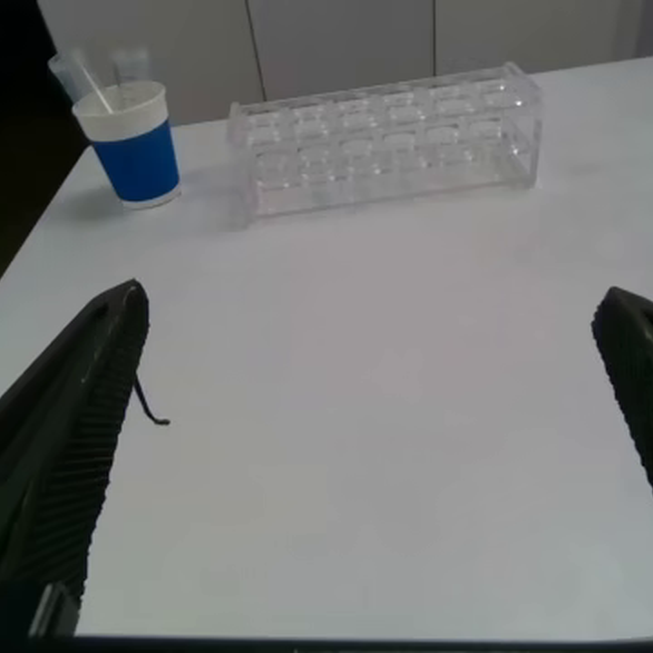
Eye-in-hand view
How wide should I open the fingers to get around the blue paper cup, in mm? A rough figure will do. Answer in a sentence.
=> The physical width of the blue paper cup comes out to 63mm.
